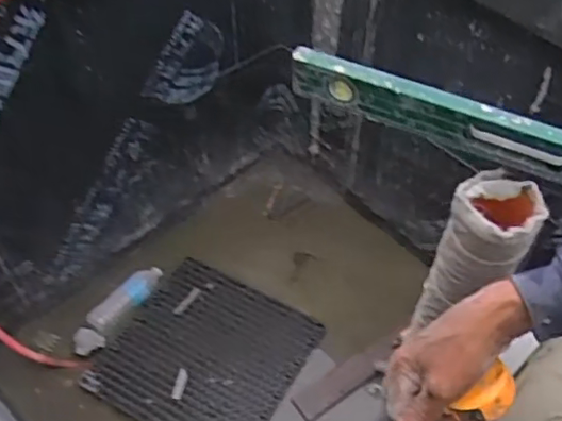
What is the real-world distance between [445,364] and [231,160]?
170.8 centimetres

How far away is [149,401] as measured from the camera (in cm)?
176.5

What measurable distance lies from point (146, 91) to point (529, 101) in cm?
94.3

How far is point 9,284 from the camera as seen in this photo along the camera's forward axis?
69.80 inches

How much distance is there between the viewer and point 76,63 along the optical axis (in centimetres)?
152.2

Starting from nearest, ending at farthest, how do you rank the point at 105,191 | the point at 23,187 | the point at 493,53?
the point at 493,53, the point at 23,187, the point at 105,191

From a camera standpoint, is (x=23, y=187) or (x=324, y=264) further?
(x=324, y=264)

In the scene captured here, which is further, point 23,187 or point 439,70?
point 23,187

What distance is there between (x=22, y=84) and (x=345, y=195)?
104.3 centimetres

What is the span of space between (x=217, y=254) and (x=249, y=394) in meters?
0.449

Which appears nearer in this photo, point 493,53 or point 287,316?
point 493,53

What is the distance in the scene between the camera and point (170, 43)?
5.525 feet

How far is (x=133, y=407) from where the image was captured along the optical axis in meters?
1.755

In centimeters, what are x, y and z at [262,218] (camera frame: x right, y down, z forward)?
(-5.8, 2.6, 210.2)

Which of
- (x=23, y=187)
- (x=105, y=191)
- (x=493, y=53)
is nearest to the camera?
(x=493, y=53)

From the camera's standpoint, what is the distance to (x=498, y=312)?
473mm

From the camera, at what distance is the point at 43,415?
5.635 ft

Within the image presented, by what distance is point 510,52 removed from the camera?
53.40 inches

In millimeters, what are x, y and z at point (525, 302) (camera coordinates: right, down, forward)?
(180, 68, 465)

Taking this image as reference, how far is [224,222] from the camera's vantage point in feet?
6.864

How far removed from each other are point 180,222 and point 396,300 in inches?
28.15

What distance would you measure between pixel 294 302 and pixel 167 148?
1.965 feet

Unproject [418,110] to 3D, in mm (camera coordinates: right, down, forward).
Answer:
(154, -112, 720)
